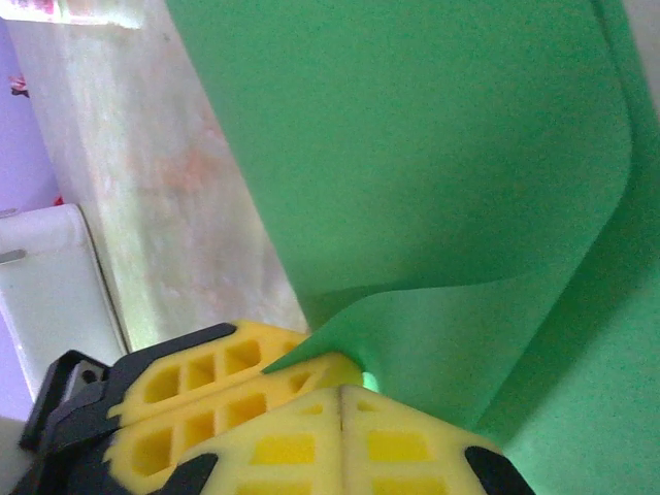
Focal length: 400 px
* **end effector to the green sheet at (x=434, y=152) axial:** 1 cm.
* **L/R of the green sheet at (x=434, y=152) w.r.t. gripper:** Right.
* **fingers-to-green sheet at (x=434, y=152) vertical offset, gripper frame:** 6 cm up.
